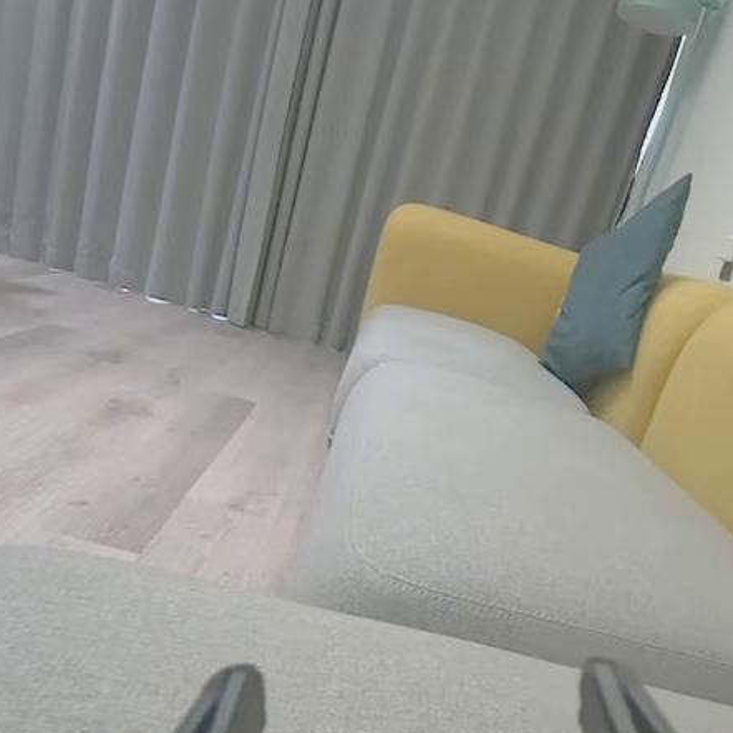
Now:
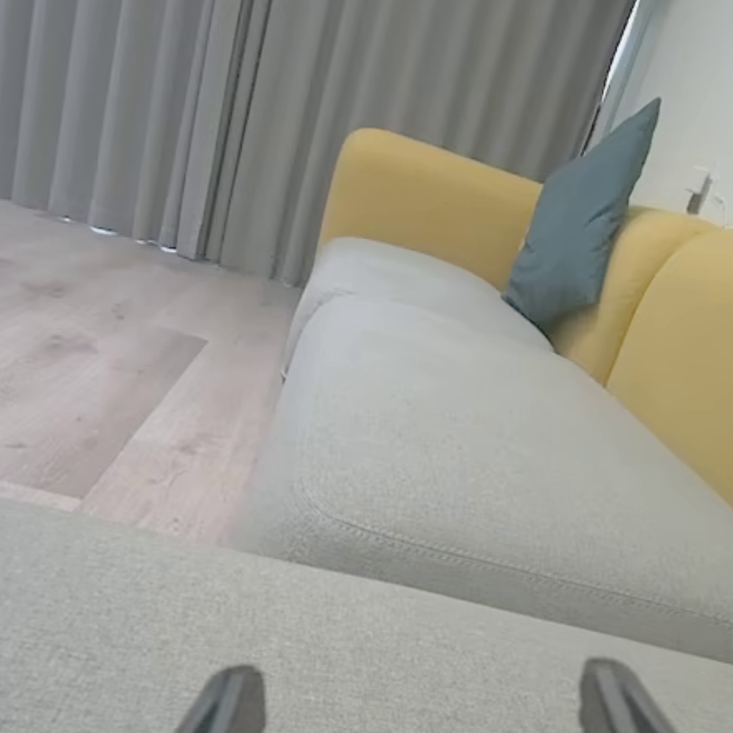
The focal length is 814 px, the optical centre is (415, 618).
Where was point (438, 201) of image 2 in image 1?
[478, 271]
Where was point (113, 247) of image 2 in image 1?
[168, 316]
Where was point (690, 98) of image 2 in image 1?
[721, 173]
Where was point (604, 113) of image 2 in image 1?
[638, 186]
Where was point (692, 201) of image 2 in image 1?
[724, 269]
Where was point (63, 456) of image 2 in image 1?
[122, 513]
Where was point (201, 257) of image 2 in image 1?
[250, 324]
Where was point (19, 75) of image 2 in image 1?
[84, 157]
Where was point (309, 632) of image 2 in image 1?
[364, 676]
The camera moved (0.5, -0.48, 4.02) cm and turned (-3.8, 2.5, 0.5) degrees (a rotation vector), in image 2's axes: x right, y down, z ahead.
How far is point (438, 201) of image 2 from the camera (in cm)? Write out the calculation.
In image 1: (478, 271)
Lens distortion: small
With the camera's turn undone = (478, 271) rotated by (3.8, -2.5, -0.5) degrees = (440, 206)
Disparity in y = 206 − 201 = 5 px, too small to triangulate
Depth by eye ≈ 261.3 cm
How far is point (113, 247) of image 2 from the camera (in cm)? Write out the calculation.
In image 1: (168, 316)
Lens distortion: small
With the camera's turn undone = (168, 316) rotated by (3.8, -2.5, -0.5) degrees = (118, 250)
Disparity in x = 118 − 113 = 5 px, too small to triangulate
Depth by eye ≈ 309.4 cm
